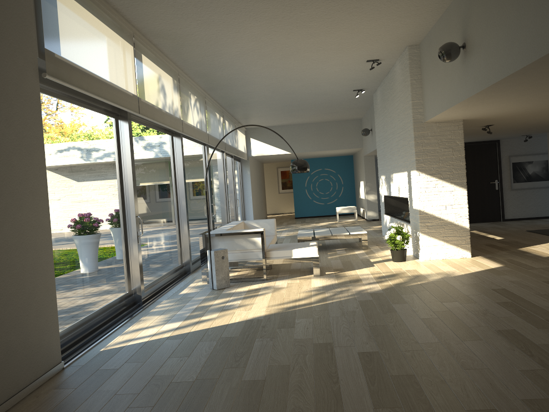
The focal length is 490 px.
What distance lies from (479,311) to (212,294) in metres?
2.88

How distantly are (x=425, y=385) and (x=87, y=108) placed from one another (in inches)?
149

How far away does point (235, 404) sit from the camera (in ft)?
8.94

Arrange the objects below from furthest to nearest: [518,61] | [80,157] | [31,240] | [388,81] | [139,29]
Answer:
1. [388,81]
2. [139,29]
3. [80,157]
4. [518,61]
5. [31,240]

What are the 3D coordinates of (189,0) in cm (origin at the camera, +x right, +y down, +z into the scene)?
(-83, -199, 474)

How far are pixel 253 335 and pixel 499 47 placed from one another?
3155mm

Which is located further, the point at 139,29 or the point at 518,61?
the point at 139,29

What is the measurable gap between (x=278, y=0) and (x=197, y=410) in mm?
3901

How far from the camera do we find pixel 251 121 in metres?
13.5

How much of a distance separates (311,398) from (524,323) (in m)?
2.03

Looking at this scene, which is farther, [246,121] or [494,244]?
[246,121]

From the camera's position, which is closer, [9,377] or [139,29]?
[9,377]

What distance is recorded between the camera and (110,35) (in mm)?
4731

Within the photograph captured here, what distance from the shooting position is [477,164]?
11805 millimetres

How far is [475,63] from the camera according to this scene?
4.73m

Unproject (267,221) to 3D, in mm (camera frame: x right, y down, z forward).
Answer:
(-123, 259, 8386)

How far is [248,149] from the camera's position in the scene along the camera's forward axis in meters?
14.9

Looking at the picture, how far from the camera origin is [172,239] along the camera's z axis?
692 cm

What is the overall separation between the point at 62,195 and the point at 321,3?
10.4 feet

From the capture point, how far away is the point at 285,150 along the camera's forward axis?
48.5 feet

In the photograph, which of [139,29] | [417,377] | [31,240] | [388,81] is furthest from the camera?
[388,81]

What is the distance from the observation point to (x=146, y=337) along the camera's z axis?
4141mm

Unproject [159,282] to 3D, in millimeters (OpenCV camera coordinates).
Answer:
(-1427, 954, 6127)
